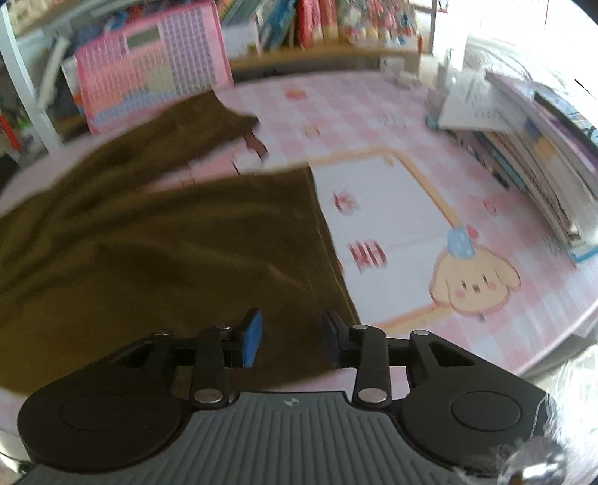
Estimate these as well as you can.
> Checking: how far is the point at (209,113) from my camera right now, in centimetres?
It's about 38.3 cm away.
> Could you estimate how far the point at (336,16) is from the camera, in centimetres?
Roughly 49.8 cm from the viewpoint.
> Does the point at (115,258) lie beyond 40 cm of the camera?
No.
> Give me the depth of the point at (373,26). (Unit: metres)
That's 0.450 m.
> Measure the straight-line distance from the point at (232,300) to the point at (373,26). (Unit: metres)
That's roughly 0.630 m.
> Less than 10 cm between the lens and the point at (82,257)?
No.
